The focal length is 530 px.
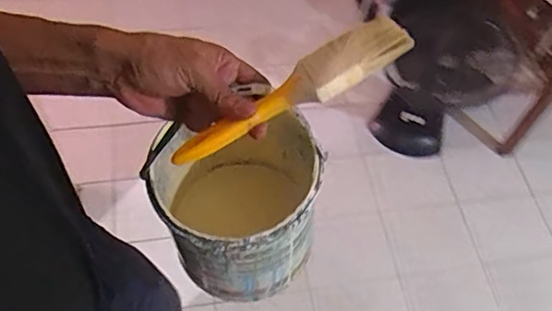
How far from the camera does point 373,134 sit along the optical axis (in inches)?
67.02

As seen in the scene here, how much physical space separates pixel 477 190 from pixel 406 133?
0.28 meters

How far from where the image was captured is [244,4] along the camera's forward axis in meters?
2.02

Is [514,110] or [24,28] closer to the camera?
[24,28]

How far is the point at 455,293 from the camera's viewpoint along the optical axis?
1.45 meters

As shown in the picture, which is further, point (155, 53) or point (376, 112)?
point (376, 112)

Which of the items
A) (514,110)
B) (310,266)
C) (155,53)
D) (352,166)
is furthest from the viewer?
(514,110)

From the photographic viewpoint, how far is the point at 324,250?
1.47 meters

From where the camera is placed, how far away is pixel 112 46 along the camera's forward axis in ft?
1.39

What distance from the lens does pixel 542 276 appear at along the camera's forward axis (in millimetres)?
1492

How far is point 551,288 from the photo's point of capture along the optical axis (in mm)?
1474

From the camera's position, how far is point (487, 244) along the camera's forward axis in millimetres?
1537

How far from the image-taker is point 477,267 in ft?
4.92

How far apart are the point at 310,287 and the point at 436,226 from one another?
0.42 metres

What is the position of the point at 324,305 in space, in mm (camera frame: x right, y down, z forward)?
(127, 394, 1400)

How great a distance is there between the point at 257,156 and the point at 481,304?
3.357 ft

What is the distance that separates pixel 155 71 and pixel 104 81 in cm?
4.9

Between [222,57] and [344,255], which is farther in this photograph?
[344,255]

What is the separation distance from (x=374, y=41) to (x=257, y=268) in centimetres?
28.3

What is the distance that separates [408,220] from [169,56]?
1251mm

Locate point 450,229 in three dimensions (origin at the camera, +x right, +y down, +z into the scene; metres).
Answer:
(0.512, 0.216, 1.550)

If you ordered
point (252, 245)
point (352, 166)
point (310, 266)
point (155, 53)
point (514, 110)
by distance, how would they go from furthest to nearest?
point (514, 110) > point (352, 166) > point (310, 266) > point (252, 245) > point (155, 53)

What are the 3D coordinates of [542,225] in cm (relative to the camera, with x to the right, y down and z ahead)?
(80.3, 21.2, 158.9)
